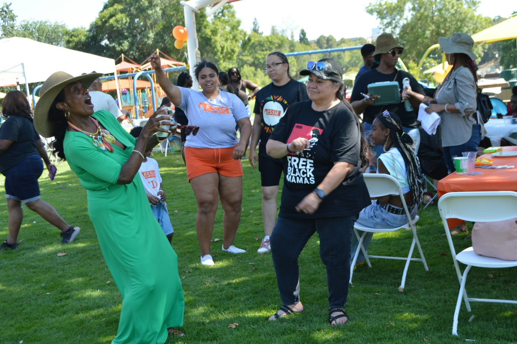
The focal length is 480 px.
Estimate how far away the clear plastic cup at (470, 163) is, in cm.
361.8
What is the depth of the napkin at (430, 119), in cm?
529.3
